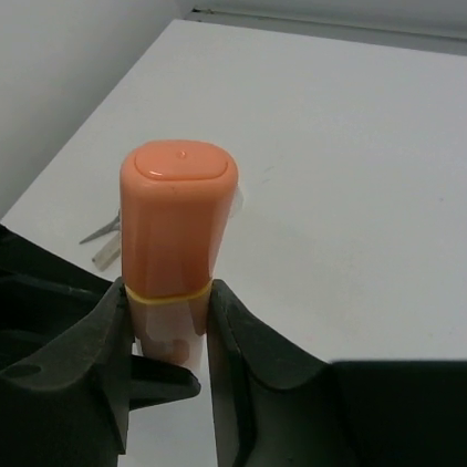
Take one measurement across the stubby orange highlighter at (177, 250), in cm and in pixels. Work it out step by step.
Physical span ≈ 2.2 cm
Opposite edges: (122, 239), (215, 258)
Span in the image = √((215 − 122)² + (258 − 239)²) = 95 px
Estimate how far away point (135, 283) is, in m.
0.109
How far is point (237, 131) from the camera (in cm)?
56.1
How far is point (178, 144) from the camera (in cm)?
8.9
